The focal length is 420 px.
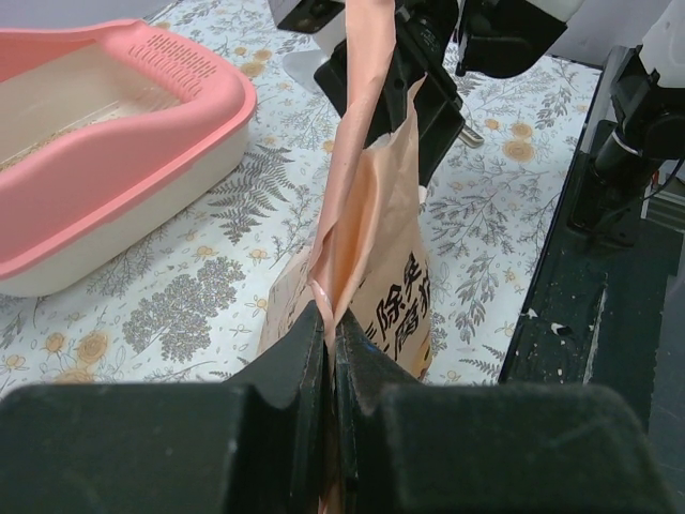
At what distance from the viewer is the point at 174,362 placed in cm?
38.9

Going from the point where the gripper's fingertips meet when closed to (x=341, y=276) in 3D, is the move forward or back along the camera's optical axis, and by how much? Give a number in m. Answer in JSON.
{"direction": "back", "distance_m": 0.023}

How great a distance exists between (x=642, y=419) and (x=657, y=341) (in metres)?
0.46

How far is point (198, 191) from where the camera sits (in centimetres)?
47.8

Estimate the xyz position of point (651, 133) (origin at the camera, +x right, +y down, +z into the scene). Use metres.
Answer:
(0.306, -0.123, 0.400)

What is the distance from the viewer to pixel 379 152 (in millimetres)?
138

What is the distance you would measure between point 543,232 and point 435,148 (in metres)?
0.22

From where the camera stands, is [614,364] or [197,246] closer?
[614,364]

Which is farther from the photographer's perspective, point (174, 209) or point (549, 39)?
point (174, 209)

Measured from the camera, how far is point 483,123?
0.56 m

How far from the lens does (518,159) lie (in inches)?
20.70

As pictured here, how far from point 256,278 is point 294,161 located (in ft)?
0.57

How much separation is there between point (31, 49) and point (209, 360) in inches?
16.74

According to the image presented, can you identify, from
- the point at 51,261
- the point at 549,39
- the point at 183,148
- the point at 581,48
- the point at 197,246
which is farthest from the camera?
the point at 581,48

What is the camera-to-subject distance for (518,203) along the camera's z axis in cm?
48.7

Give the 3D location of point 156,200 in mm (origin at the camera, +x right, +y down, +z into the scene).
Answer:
(-181, -62, 428)

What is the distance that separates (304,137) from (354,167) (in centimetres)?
44.8

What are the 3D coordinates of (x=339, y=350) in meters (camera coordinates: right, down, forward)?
(0.001, 0.021, 0.101)

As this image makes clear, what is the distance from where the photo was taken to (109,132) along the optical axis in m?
0.36

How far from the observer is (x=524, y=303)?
0.42m

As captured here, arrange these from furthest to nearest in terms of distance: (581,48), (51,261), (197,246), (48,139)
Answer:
1. (581,48)
2. (48,139)
3. (197,246)
4. (51,261)

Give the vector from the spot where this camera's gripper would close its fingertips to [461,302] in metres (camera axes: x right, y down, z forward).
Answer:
(0.129, 0.023, 0.270)

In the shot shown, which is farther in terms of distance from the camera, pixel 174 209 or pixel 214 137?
pixel 174 209

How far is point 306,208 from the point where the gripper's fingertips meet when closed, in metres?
0.35

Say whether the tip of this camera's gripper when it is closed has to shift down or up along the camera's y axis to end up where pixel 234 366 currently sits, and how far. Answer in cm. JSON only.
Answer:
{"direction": "down", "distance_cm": 7.9}

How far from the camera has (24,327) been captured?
411 millimetres

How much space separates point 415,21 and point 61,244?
34.8 centimetres
